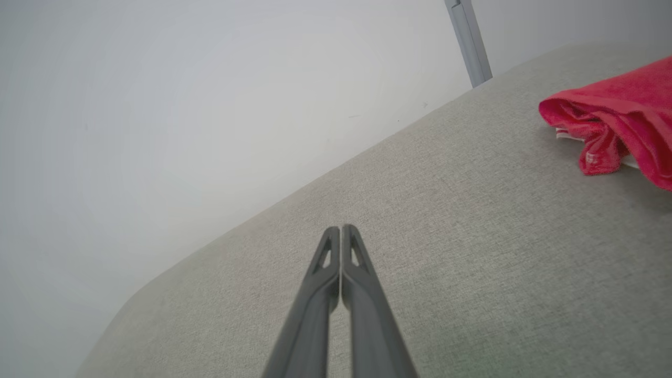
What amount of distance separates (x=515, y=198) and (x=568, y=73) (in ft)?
0.674

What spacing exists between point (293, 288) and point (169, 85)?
1.511ft

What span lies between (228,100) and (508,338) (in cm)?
54.4

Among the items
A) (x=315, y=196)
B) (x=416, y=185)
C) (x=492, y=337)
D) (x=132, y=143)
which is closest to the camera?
(x=492, y=337)

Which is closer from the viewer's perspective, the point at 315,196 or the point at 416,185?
the point at 416,185

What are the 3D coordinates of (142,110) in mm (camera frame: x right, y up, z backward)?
(-378, 152, -498)

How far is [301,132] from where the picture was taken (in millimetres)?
554

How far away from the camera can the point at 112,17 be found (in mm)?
412

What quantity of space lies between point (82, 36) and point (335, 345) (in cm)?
61.9

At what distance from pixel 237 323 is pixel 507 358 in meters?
0.249

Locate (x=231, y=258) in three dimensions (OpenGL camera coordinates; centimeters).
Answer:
(-15.8, -10.8, -39.5)

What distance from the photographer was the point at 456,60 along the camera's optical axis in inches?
20.67

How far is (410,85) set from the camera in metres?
0.542

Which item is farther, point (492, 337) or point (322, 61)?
point (322, 61)

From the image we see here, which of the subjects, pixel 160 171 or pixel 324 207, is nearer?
pixel 324 207

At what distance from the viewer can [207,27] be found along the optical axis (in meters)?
0.453

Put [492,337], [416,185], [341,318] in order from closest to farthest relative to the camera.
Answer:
1. [492,337]
2. [341,318]
3. [416,185]

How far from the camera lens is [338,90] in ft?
1.735

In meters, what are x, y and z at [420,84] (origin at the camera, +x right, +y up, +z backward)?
(0.182, 0.218, -0.543)

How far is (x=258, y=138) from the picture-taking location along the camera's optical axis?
0.548 m

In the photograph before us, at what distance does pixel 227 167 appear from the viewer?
22.28 inches

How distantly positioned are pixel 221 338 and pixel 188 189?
0.395m

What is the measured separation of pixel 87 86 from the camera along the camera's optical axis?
1.516 ft
